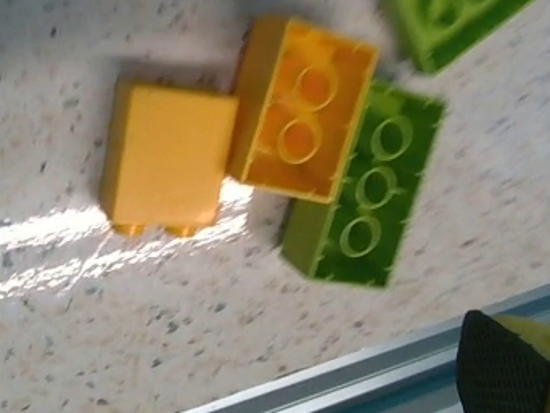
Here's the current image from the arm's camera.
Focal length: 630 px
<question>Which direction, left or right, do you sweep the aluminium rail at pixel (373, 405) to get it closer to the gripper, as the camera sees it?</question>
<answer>Left</answer>
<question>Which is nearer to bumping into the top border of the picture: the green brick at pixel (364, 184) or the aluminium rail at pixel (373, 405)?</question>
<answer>The green brick</answer>
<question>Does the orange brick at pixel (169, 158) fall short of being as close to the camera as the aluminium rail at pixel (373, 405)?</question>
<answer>No</answer>
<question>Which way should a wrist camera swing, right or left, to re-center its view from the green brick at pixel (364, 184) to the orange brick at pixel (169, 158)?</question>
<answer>Left</answer>
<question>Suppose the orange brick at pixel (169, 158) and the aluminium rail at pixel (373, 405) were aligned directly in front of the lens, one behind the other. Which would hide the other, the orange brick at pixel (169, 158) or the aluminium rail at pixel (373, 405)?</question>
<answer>The orange brick</answer>
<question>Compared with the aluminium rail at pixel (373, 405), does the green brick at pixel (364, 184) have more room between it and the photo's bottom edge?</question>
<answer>Yes</answer>
